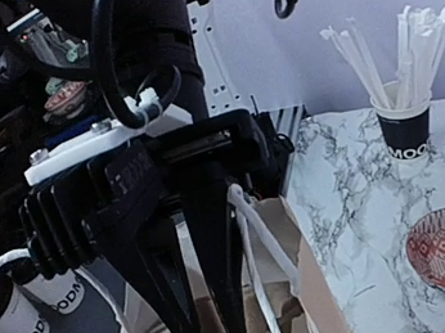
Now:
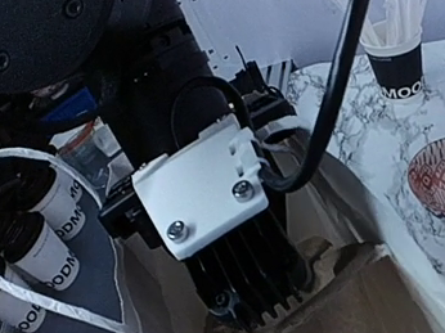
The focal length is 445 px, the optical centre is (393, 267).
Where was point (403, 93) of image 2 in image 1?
[408, 154]
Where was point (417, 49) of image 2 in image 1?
[425, 113]
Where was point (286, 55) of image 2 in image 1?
[298, 100]
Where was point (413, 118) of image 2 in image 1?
[416, 180]
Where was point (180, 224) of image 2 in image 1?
moved
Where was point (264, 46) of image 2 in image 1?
[276, 89]
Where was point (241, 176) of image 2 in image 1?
moved
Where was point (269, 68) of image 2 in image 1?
[280, 113]
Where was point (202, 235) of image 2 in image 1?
moved
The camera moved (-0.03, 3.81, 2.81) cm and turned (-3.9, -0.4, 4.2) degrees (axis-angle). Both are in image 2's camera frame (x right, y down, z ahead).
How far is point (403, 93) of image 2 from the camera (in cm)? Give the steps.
Same point in image 1: (408, 154)
Lens distortion: too large to triangulate
Estimated depth ≈ 62.5 cm
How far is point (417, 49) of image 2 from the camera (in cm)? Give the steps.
Same point in image 1: (425, 113)
Lens distortion: too large to triangulate
Estimated depth ≈ 56.7 cm
